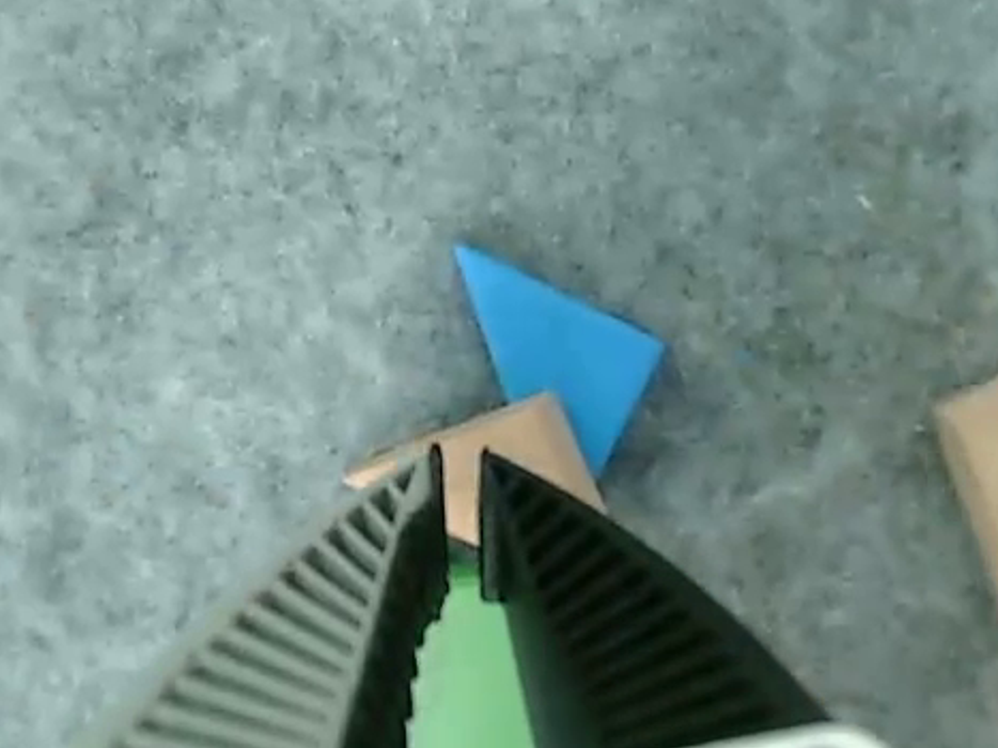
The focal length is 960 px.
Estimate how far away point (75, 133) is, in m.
0.134
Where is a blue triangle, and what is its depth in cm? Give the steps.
Pixel: (563, 357)
Opposite edges: (508, 399), (563, 293)
Apparent size = √((563 - 508)² + (399 - 293)²) = 119 px
Real size ≈ 1.7 cm
Distance from the camera = focal length · real size / apparent size = 960 · 1.7 / 119 = 13.7 cm
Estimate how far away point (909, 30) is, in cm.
13.5
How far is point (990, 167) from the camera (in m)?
0.137
